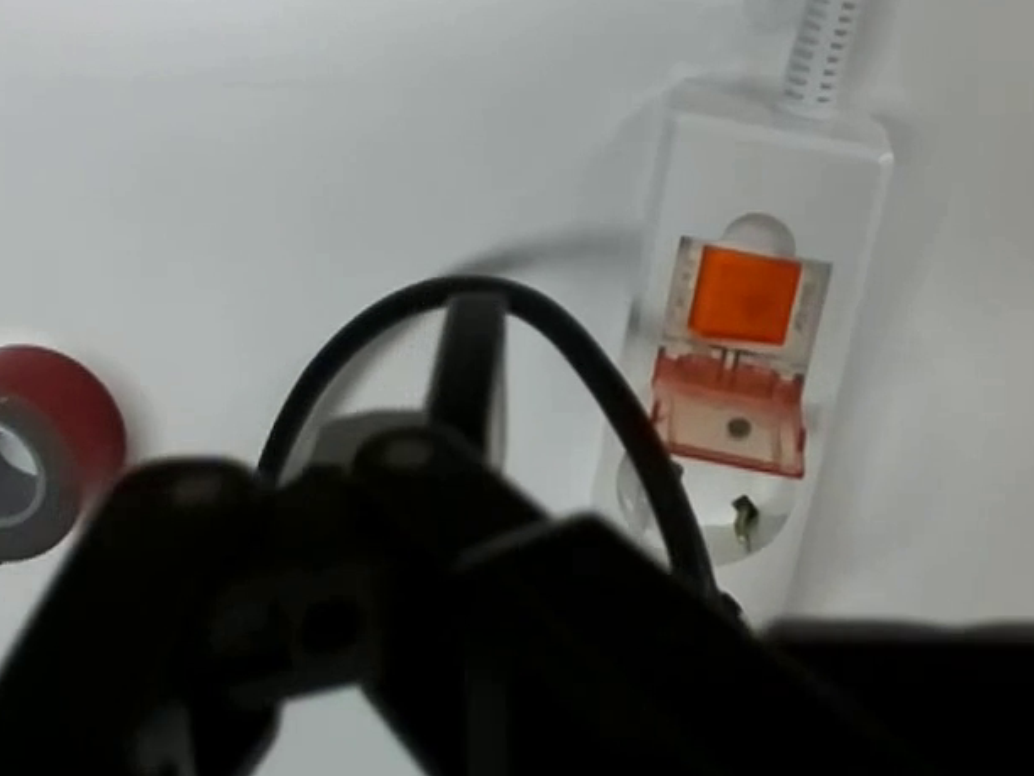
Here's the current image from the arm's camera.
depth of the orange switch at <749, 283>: 26.9 centimetres
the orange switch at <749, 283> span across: 2.2 centimetres
